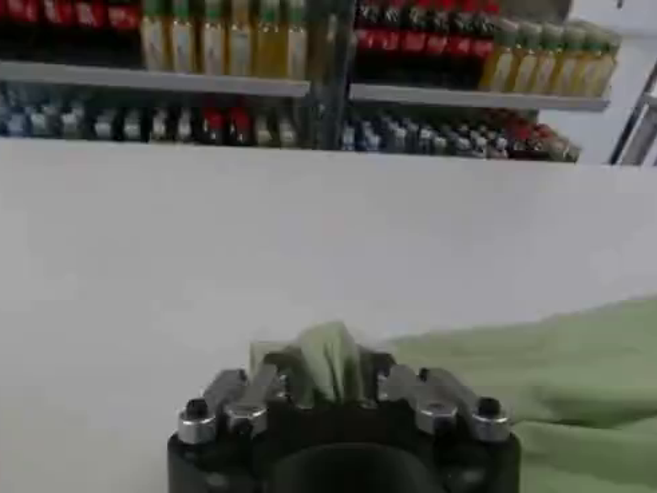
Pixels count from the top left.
point [569, 125] rearward offset from point [307, 27]: 1.13 m
point [495, 252] range from camera: 0.41 m
true distance point [31, 343] to point [495, 252]: 0.37 m
